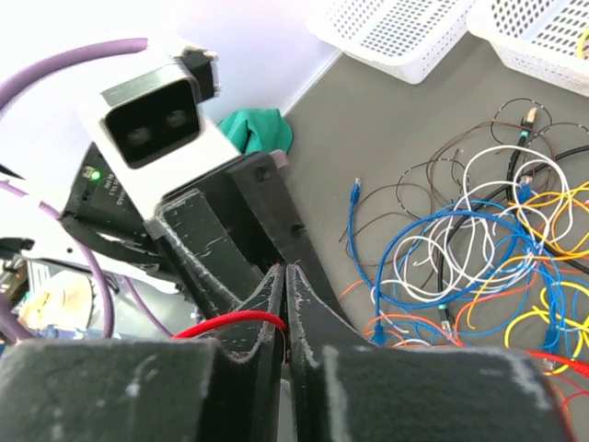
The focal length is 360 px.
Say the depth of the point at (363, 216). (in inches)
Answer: 22.8 inches
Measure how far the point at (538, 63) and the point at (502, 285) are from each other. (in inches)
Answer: 11.5 inches
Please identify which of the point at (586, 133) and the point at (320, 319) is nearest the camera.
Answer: the point at (320, 319)
